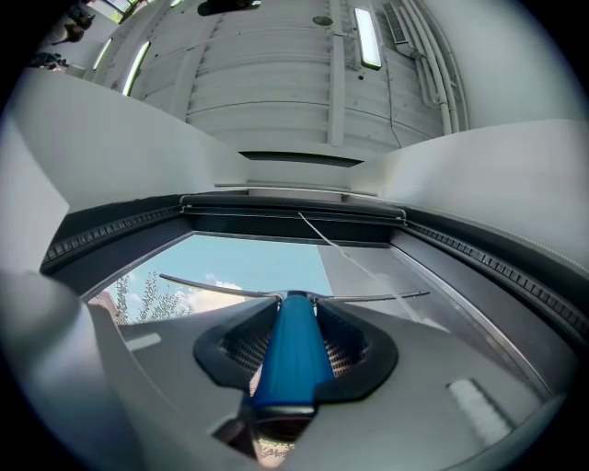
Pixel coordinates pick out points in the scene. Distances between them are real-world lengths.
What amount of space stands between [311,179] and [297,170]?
0.126 m

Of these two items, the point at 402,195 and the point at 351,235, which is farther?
the point at 402,195

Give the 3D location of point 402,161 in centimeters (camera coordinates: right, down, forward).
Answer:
(40.1, -26.6, 42.3)

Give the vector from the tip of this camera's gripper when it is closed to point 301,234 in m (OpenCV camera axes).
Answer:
(0.018, -0.045, 0.272)

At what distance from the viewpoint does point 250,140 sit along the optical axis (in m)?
1.196

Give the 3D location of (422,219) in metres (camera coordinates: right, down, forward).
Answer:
(0.352, -0.033, 0.312)

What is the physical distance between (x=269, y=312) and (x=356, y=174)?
0.976m

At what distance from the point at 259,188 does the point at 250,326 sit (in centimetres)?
56.6

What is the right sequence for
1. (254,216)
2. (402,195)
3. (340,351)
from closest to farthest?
(340,351)
(254,216)
(402,195)

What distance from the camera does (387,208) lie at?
0.383 meters

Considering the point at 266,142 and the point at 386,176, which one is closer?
the point at 386,176

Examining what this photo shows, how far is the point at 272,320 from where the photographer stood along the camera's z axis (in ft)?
0.316

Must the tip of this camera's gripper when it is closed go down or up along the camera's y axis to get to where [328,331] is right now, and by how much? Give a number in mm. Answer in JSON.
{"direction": "down", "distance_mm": 19}

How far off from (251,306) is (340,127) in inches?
54.51

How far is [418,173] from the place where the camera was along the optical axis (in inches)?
13.91

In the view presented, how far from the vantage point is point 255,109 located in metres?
1.100

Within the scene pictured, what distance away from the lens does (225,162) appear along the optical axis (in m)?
0.625

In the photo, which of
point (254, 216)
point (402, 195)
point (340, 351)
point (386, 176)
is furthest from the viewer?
point (386, 176)

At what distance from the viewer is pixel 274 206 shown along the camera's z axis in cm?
35.1

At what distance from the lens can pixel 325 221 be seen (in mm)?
344

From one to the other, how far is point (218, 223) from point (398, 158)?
0.686 meters

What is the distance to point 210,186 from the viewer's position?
1.725 feet

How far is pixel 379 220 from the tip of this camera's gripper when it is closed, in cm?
34.6

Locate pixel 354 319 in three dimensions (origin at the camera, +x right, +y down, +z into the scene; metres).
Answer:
(0.032, 0.050, 0.067)

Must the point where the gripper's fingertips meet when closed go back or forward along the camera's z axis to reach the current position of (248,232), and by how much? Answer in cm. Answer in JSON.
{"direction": "forward", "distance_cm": 27.2}

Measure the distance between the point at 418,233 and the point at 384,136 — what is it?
1472 mm
